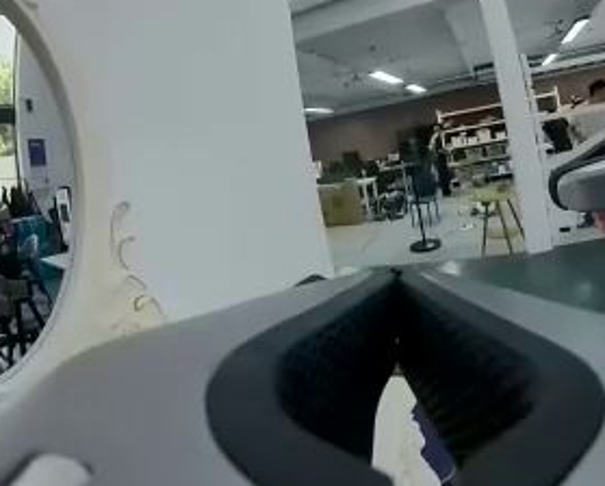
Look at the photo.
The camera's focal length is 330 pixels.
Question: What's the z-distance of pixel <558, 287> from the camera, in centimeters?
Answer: Pixel <558, 287> sits about 191.0cm away.

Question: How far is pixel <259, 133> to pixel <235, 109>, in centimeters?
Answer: 10.9cm

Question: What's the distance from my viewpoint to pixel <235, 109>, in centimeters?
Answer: It's roughly 83.4cm from the lens.

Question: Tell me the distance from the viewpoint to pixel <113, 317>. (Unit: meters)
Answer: It's about 0.569m away.

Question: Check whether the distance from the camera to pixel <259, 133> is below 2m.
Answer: yes

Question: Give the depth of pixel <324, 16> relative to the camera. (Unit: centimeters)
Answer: 258.9cm, roughly.

